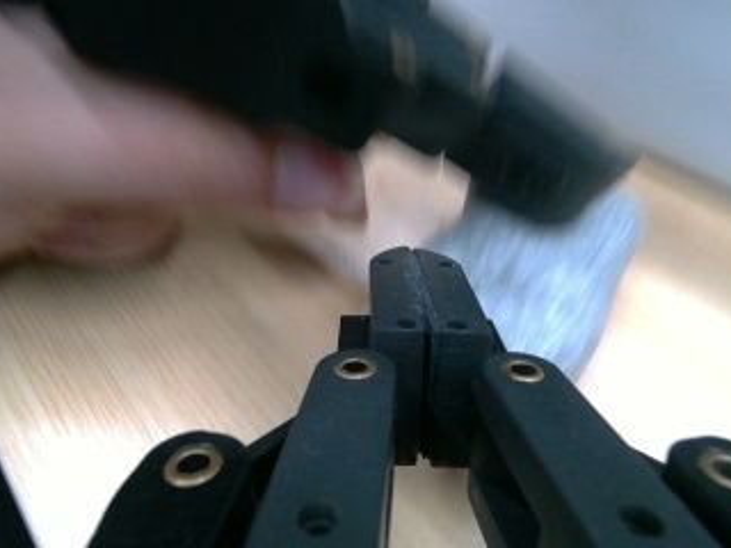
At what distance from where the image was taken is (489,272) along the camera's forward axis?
0.391 ft

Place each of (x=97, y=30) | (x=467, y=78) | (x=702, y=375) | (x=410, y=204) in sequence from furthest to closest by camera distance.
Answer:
(x=410, y=204)
(x=702, y=375)
(x=467, y=78)
(x=97, y=30)

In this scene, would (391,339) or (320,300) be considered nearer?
(391,339)

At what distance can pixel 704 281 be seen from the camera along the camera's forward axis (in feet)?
0.480

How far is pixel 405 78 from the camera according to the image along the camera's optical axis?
83 mm

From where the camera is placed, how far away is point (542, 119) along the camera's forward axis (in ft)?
0.343

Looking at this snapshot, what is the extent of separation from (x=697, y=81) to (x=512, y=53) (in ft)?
0.214

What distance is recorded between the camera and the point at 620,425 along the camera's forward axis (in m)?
0.122

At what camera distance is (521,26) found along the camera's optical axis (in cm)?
18.0

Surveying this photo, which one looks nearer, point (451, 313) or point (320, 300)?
point (451, 313)

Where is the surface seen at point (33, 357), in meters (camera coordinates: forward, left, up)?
(0.139, 0.094, -0.024)

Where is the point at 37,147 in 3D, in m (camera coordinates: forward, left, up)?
(0.085, 0.057, 0.022)

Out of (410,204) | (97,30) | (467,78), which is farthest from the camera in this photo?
(410,204)

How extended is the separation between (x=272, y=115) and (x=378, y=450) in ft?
0.181

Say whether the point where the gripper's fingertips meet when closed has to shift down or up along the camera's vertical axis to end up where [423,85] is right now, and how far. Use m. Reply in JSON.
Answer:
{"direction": "up", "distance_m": 0.042}

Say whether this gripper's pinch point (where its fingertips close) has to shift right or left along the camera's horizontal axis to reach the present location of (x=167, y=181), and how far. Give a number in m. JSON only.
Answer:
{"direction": "left", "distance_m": 0.046}

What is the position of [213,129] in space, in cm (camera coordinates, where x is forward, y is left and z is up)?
(8.7, 2.7, 2.5)

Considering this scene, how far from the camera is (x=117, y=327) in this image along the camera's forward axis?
0.472 feet

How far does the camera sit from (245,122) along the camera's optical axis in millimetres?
86

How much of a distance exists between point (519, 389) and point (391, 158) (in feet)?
0.433

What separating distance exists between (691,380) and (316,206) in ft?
0.352

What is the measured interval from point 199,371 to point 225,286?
28 mm

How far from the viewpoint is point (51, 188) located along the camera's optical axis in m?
0.092

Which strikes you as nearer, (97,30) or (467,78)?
(97,30)

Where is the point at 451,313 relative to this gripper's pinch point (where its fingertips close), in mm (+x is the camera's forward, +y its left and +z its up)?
(-34, -4, 2)

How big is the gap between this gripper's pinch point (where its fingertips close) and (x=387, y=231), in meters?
0.055
